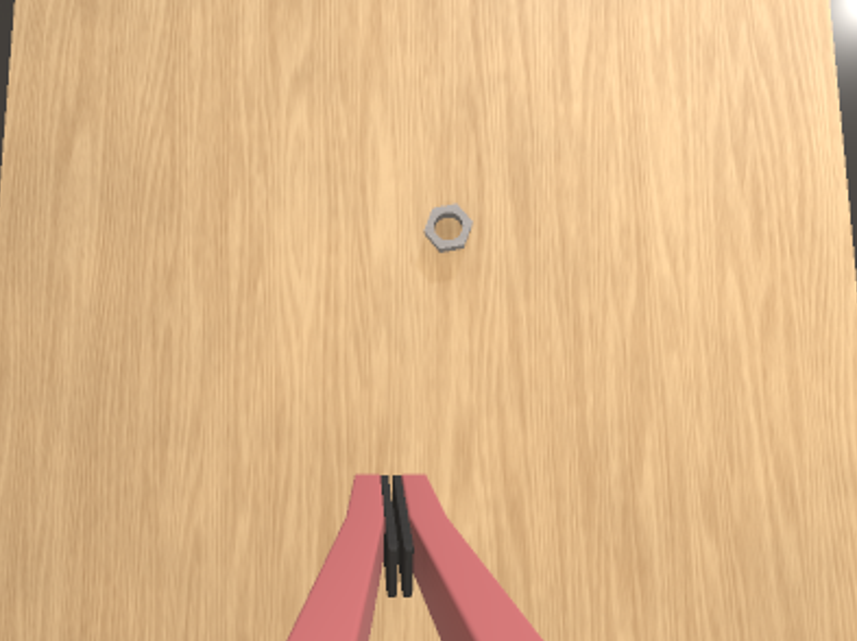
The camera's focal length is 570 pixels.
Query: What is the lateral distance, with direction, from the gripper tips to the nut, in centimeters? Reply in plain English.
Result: In the left-right direction, the nut is displaced from the claw by 3.2 centimeters to the right.
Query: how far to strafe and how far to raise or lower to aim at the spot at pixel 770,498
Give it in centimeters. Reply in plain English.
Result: Before approaching the spot at pixel 770,498, the arm must first move 16.4 centimeters to the right and 5.4 centimeters down.
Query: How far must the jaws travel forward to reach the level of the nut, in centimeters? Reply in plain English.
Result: The fingertips would draw even with the nut after a forward move of 13.7 centimeters.
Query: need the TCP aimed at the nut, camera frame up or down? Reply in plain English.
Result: In the wrist camera image, pointing straight at the nut requires the gripper to move up.
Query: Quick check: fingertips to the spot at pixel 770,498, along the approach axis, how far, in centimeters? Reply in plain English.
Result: The forward offset of the spot at pixel 770,498 from the gripper's fingertips along the tool axis is 8.9 centimeters.
